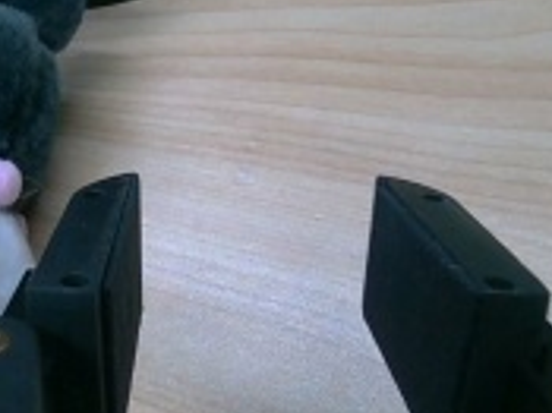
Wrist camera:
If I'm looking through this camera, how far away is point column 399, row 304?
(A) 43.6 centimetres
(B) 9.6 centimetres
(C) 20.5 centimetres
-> (B) 9.6 centimetres
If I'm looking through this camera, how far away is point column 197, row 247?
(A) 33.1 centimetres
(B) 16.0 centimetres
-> (B) 16.0 centimetres
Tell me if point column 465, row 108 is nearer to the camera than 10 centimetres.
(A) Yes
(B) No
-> (B) No
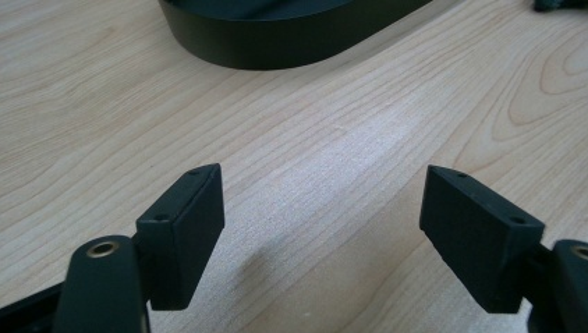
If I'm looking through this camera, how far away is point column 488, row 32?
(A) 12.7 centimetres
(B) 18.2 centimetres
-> (B) 18.2 centimetres
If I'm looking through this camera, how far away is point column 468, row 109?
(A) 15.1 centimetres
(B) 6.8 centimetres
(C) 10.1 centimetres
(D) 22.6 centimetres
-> (A) 15.1 centimetres
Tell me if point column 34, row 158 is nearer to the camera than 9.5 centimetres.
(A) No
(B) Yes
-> (A) No
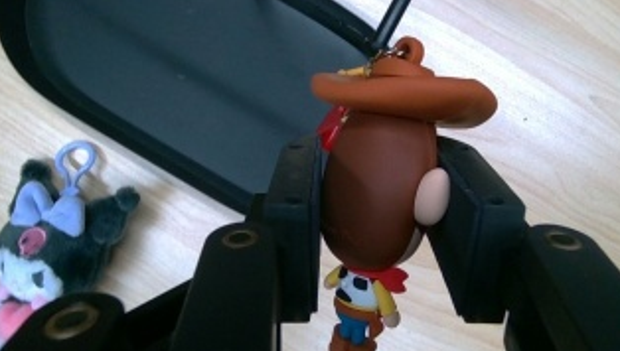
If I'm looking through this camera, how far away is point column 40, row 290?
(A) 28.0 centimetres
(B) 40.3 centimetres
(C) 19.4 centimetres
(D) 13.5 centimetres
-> (A) 28.0 centimetres
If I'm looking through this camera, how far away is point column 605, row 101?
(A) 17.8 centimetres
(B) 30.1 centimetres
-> (B) 30.1 centimetres
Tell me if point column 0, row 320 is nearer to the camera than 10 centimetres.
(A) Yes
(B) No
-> (B) No
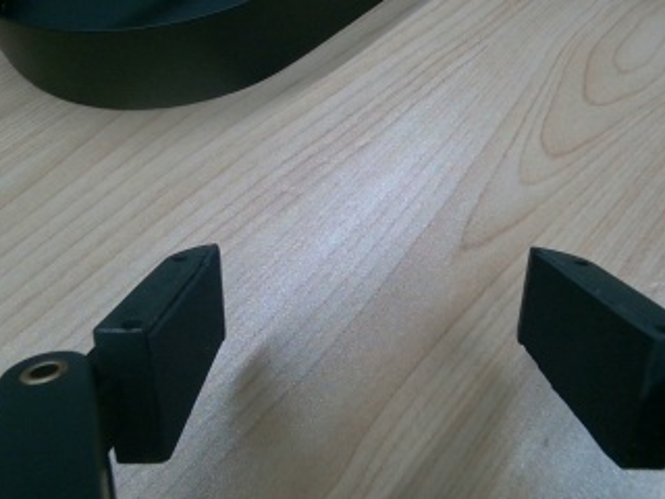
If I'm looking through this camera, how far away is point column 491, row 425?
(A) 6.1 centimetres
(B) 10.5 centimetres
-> (B) 10.5 centimetres
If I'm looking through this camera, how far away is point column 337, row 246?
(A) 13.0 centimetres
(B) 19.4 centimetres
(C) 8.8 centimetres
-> (A) 13.0 centimetres
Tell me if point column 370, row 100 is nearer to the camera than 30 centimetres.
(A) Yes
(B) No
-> (A) Yes
